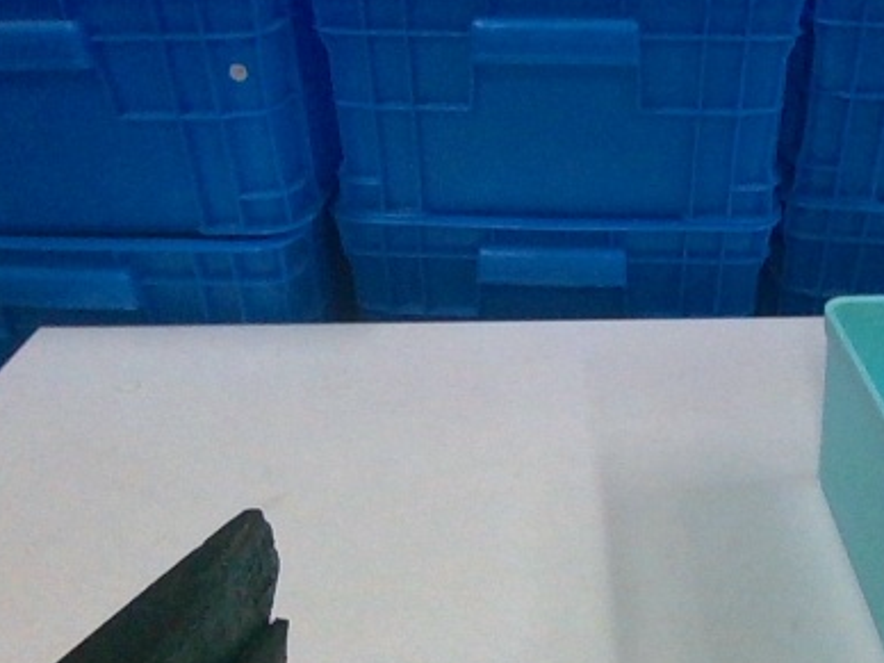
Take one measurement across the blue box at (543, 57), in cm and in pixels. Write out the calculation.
Physical size ≈ 28.5 cm
Edge pixels: (330, 56), (786, 60)
Size in the image = √((786 - 330)² + (60 - 56)²) = 456 px
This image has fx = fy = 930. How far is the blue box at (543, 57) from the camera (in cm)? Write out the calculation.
Distance from the camera = focal length × physical size / size in the image = 930 × 28.5 / 456 = 58.1 cm
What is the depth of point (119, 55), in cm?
53.2
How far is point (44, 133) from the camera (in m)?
0.56
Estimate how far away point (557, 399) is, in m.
0.54
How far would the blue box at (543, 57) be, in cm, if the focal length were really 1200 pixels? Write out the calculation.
Distance from the camera = focal length × physical size / size in the image = 1200 × 28.5 / 456 = 75.0 cm
